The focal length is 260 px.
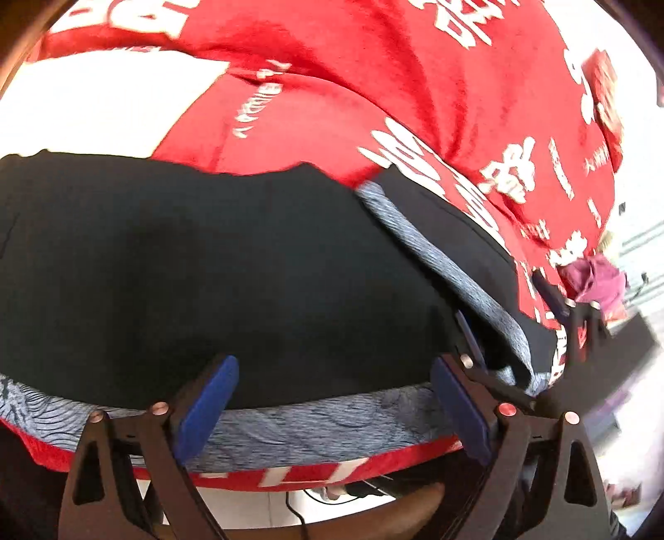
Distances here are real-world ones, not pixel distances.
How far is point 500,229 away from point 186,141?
57.8 centimetres

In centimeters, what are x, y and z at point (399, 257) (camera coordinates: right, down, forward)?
(4.8, -2.0, 18.1)

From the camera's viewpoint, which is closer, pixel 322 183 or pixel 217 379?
pixel 217 379

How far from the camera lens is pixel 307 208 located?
0.164 meters

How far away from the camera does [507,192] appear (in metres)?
0.502

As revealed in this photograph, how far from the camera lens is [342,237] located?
6.64 inches

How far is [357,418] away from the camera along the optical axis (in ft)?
0.448

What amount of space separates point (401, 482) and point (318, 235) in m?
0.418

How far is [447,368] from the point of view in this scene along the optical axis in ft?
0.315

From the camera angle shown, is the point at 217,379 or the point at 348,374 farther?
the point at 348,374

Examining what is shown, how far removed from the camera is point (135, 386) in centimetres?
8.8

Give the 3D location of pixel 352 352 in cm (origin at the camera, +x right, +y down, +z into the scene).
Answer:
(1.2, 3.9, 14.7)

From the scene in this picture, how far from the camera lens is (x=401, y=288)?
0.565 feet

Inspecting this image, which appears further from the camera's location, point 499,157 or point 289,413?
point 499,157

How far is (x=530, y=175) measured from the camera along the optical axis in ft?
1.472

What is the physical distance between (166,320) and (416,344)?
5.93 inches

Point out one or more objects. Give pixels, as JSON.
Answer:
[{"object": "grey-blue band", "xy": [323, 419]}]

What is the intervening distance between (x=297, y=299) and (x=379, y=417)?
88mm
